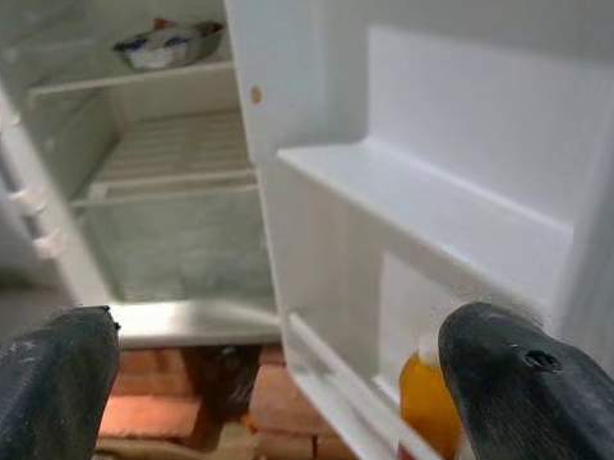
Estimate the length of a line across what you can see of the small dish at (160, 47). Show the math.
Physical size ~ 13.6 cm
Endpoints: (118, 54), (221, 39)
Apparent size = sqrt((221 - 118)**2 + (54 - 39)**2) = 104 px
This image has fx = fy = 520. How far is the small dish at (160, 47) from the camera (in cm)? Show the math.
Distance from the camera = focal length * physical size / apparent size = 520 * 13.6 / 104 = 68.0 cm
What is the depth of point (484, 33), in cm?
32.2
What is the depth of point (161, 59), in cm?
66.5
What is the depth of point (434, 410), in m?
0.47
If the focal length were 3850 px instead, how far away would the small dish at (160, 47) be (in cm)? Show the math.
Distance from the camera = focal length * physical size / apparent size = 3850 * 13.6 / 104 = 503.5 cm
